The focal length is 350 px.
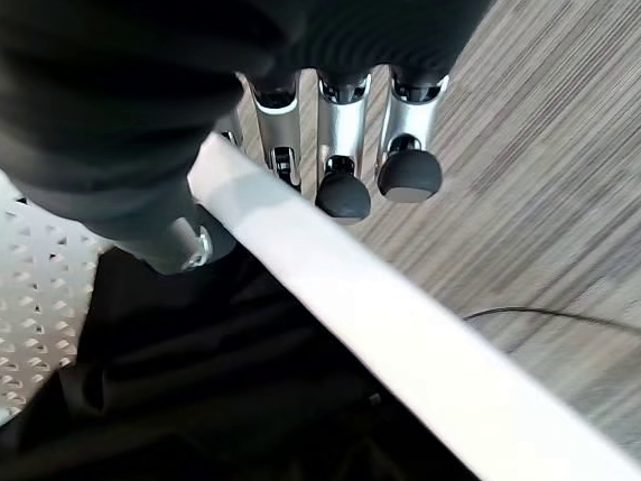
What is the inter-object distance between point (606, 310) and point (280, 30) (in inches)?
27.12

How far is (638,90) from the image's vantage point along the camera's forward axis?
0.59 metres

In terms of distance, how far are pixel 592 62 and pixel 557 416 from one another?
0.77m

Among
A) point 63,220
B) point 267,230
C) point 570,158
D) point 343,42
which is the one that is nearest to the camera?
point 343,42

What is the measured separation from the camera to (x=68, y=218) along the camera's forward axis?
59mm

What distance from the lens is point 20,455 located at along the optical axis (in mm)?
163

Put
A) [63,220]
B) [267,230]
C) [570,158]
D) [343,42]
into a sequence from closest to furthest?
1. [343,42]
2. [267,230]
3. [63,220]
4. [570,158]

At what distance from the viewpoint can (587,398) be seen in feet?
1.81

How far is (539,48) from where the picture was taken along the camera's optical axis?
2.233ft

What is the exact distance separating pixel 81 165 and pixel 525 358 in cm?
70.8

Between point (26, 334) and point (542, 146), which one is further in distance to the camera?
point (542, 146)

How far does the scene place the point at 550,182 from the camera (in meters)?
0.64

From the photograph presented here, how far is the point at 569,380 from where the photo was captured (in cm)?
56.8

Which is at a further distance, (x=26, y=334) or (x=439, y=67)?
(x=26, y=334)

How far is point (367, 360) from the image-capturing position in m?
0.09

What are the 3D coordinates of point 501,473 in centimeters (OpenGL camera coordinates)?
(3.9, -5.1, -7.6)

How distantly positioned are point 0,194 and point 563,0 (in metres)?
0.86

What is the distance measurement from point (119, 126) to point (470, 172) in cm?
76.1

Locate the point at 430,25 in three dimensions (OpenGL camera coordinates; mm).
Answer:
(19, 37, -65)

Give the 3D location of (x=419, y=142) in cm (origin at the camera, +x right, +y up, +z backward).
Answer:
(3.3, 3.2, -12.1)

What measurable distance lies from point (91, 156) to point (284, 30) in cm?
3.2

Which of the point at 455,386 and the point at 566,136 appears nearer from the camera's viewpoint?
the point at 455,386

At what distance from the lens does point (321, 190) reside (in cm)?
12.2
